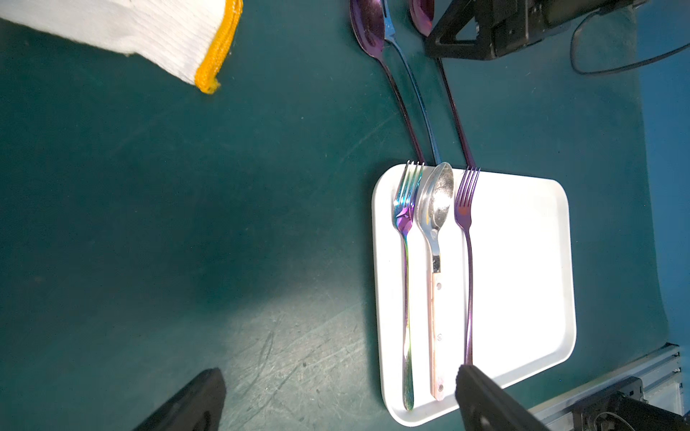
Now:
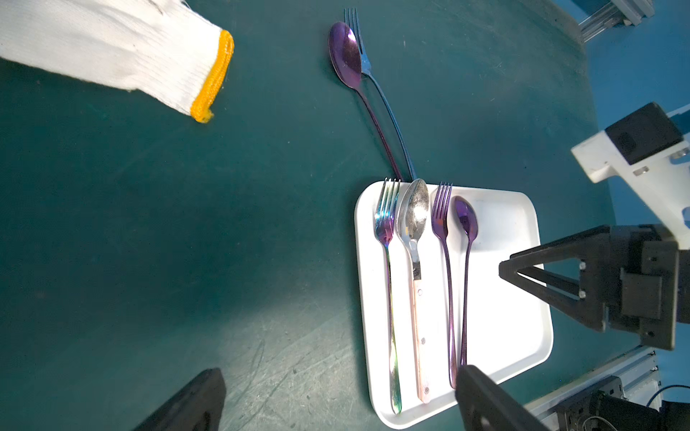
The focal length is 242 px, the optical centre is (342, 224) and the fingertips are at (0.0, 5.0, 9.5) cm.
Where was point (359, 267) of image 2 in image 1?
[375, 257]
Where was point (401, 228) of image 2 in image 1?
[422, 217]
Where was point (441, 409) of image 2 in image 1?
[455, 407]
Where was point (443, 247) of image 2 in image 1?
[465, 238]
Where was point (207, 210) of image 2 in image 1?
[214, 192]
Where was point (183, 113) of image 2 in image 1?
[187, 82]
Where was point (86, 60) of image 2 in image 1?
[77, 17]
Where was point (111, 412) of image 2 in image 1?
[115, 400]
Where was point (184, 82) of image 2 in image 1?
[187, 46]
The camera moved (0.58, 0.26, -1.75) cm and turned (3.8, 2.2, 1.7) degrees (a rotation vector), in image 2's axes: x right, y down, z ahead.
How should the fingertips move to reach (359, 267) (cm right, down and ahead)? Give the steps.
In image 1: (375, 257)
Lens distortion: small
With the camera's turn undone = (375, 257) rotated by (-3.8, -2.2, -1.7) degrees = (367, 272)
Disparity in x = 367 - 359 = 8 px, too small to triangulate
Depth by eye ≈ 22.4 cm
Right of the camera ≈ 1.6 cm
Down from the camera ≈ 3.7 cm
Offset = (right, down, depth) - fingertips = (1.6, 3.7, 22.4) - (0.0, 5.0, 9.5) = (1.6, -1.3, 12.9) cm
Between the fingers? no
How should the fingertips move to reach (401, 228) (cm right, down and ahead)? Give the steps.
In image 1: (422, 217)
Lens distortion: small
With the camera's turn undone = (422, 217) rotated by (-3.8, -2.2, -1.7) degrees = (412, 231)
Disparity in x = 412 - 401 = 11 px
Pixels from centre = 412 - 342 = 70 px
Depth = (focal length * move right - pixels from centre * move ahead) / disparity = (242 * 0.58 - 70 * (-1.75)) / 11 = (140.36 - (-122.5)) / 11 = 262.86 / 11 = 23.9 cm
Right of the camera = (x - centre x) * depth / focal length = (401 - 342) * 23.9 / 242 = 5.8 cm
Down from the camera = (y - centre y) * depth / focal length = (228 - 224) * 23.9 / 242 = 0.4 cm
Offset = (right, down, depth) - fingertips = (5.8, 0.4, 23.9) - (0.0, 5.0, 9.5) = (5.8, -4.6, 14.4) cm
Between the fingers? no
